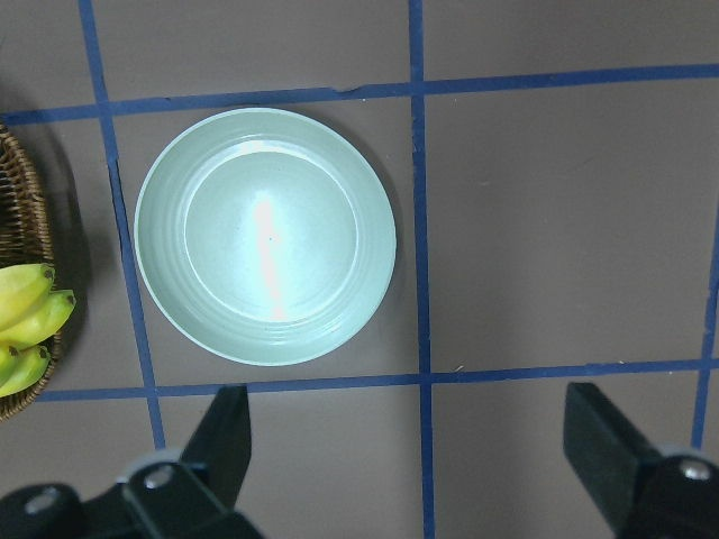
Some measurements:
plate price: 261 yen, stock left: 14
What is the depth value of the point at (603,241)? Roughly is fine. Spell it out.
forty-two centimetres
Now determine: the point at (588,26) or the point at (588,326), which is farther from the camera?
the point at (588,326)
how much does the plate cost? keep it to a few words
261 yen
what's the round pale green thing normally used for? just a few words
serving or eating food
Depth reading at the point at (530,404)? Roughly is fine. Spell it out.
forty-six centimetres
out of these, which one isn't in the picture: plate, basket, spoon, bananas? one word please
spoon
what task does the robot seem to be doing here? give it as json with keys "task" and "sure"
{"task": "possibly moving fruit between the wicker container and the dish", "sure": false}
